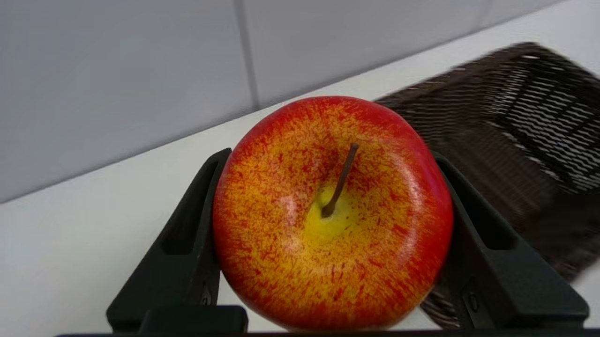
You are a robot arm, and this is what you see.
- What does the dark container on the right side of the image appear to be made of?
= Woven, wicker-like material
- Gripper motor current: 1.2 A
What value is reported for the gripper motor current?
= The reported gripper motor current is 1.2 A.
- Range to the point at (x=254, y=159)? Report lengths in centimeters. Number only.
= 8.1
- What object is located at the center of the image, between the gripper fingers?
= The object at the center is a red and yellow apple.
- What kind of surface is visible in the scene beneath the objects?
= The objects are above a plain white, flat surface resembling a tabletop.
- Which is the more distant of the basket at (x=515, y=117) and the apple at (x=328, y=225)?
= basket
- Check whether the distance from the camera to the point at (x=534, y=205) exceeds 20 cm.
= yes
